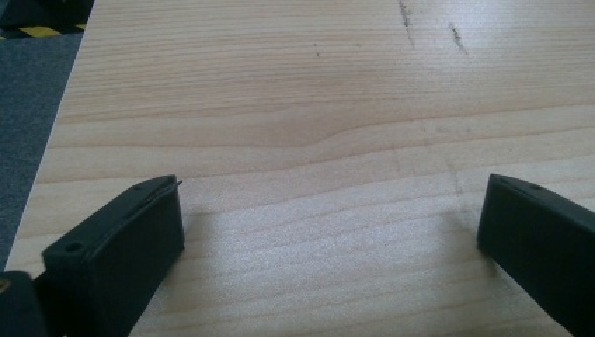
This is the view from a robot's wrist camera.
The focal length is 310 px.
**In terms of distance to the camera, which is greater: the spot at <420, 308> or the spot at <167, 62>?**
The spot at <167, 62>.

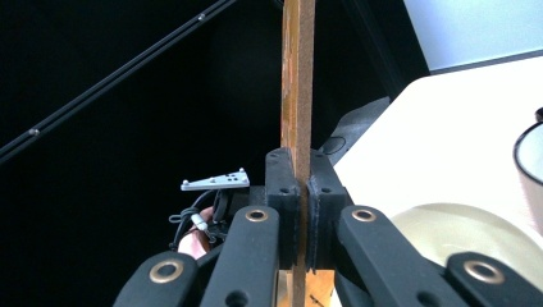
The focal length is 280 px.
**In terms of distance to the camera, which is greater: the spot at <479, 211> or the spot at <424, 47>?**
The spot at <424, 47>.

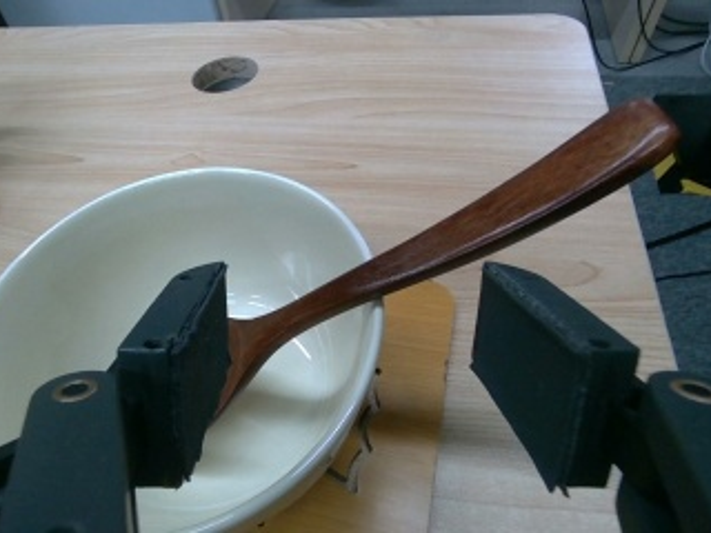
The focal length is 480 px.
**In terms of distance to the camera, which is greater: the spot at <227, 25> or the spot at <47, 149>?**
The spot at <227, 25>.

